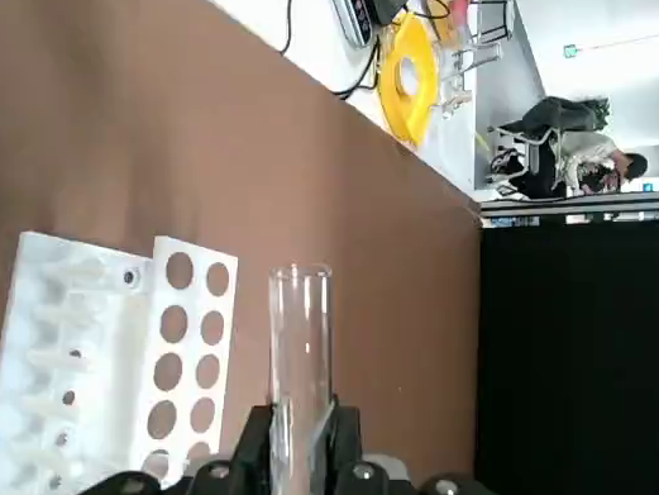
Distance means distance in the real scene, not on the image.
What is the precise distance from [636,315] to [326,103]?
95.2cm

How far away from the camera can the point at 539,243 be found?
4.190 feet

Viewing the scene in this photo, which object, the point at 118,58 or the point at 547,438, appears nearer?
the point at 118,58

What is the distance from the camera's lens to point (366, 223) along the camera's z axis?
73.4 cm

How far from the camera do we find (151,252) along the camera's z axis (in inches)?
15.66

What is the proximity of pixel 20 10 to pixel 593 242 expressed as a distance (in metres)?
1.243

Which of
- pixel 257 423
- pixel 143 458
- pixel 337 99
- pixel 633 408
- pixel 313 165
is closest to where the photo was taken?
pixel 257 423

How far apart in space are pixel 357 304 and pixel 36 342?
0.456m

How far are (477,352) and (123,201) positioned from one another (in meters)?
1.127

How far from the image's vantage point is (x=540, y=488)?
119.1cm

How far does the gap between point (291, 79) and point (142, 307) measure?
32.6cm

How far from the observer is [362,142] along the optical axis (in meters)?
0.730

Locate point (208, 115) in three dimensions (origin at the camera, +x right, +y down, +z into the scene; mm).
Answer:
(-111, -121, 458)

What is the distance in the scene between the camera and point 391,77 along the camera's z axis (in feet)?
2.570

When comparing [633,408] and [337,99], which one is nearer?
[337,99]

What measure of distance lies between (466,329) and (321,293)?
1.137 m

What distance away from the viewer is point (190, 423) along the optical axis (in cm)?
42.4

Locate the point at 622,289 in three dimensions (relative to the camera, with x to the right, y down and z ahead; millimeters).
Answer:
(707, 101, 1166)

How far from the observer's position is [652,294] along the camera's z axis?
1.134 metres

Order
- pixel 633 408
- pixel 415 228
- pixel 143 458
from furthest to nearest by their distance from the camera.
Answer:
pixel 633 408, pixel 415 228, pixel 143 458

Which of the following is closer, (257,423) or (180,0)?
(257,423)

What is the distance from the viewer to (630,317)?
114.9 centimetres

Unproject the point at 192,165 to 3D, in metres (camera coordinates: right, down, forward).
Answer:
(-0.121, -0.073, 0.441)
